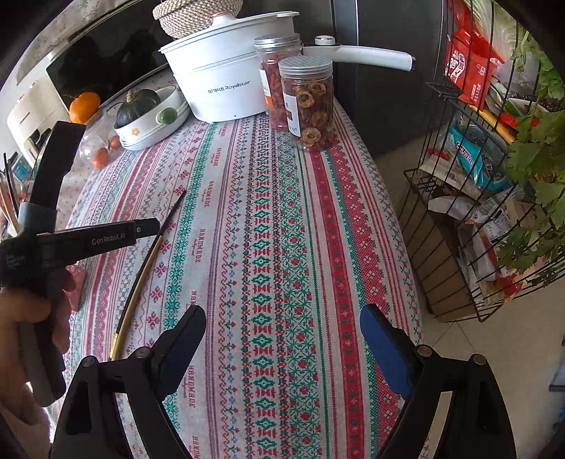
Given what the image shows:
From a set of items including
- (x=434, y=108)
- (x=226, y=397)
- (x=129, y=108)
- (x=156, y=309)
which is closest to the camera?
(x=226, y=397)

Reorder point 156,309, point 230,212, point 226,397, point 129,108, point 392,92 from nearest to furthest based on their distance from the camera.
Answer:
point 226,397, point 156,309, point 230,212, point 129,108, point 392,92

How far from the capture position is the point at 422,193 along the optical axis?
32.9 centimetres

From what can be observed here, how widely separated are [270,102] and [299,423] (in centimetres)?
35.4

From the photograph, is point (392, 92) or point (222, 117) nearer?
point (222, 117)

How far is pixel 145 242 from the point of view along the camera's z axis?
0.759 feet

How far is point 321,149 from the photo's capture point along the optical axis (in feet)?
0.847

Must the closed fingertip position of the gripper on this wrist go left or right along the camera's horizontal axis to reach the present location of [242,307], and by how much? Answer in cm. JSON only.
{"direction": "left", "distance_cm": 3.7}

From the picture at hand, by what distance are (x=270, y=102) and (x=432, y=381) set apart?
32.1cm

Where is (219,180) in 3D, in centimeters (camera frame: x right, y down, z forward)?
(-8.1, -8.6, 25.6)

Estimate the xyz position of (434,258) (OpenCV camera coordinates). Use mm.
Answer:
(278, 20, 334)

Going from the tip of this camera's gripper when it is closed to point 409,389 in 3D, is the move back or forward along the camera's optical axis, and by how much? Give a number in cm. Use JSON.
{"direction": "back", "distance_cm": 7.5}

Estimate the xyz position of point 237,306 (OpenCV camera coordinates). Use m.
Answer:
(-0.040, 0.050, 0.181)

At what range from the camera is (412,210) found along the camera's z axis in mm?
364

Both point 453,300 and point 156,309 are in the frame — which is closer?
point 156,309

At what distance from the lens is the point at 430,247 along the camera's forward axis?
0.339 m

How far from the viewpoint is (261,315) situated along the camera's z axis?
175 mm

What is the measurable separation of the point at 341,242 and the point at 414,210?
0.267 m

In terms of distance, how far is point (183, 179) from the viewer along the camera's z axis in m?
0.269

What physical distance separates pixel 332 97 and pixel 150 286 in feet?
0.952

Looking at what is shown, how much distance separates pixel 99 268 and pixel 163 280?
0.136 meters

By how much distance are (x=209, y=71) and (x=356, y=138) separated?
231 millimetres

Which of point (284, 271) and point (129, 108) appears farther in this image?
point (129, 108)

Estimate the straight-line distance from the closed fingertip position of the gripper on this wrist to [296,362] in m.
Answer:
0.057

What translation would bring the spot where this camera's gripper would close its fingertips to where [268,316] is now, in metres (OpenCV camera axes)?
(-0.014, 0.020, 0.044)

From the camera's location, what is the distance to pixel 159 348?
71 mm

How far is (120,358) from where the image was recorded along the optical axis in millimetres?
165
